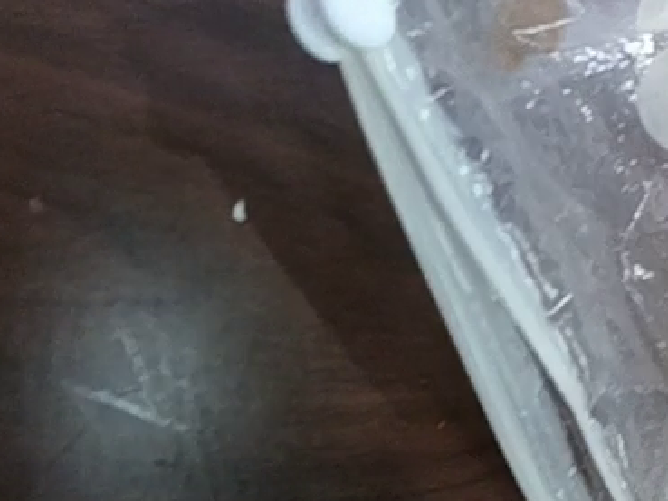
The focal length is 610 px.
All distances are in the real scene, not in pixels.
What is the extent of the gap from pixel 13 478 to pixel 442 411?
9.0cm

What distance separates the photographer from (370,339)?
12.6 centimetres

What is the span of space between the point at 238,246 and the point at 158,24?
0.164 ft

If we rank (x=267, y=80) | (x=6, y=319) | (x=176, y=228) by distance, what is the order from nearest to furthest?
1. (x=6, y=319)
2. (x=176, y=228)
3. (x=267, y=80)

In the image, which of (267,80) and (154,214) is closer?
(154,214)

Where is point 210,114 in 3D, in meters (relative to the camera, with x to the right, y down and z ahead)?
(-0.025, -0.027, 0.119)

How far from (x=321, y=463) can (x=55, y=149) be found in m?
0.077

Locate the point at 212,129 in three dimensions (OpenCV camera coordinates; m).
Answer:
(-0.024, -0.024, 0.119)

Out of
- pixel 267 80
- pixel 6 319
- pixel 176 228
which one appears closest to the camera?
pixel 6 319

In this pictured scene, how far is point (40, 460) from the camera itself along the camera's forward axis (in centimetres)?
8.5

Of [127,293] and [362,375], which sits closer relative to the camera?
[127,293]

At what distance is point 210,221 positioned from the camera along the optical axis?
0.372 ft

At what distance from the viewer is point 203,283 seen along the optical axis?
0.109 m

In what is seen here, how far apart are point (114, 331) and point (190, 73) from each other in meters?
0.055

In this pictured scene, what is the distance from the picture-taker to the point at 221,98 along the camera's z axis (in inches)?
4.79

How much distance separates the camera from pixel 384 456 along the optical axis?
0.120m

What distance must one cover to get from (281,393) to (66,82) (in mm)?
71

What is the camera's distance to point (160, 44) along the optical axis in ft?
0.384

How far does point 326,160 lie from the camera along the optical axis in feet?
0.436

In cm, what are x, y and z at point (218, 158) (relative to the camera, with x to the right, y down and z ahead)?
(-2.3, -1.8, 11.8)

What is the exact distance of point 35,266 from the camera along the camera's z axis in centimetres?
9.3

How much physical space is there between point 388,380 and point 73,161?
7.7 cm
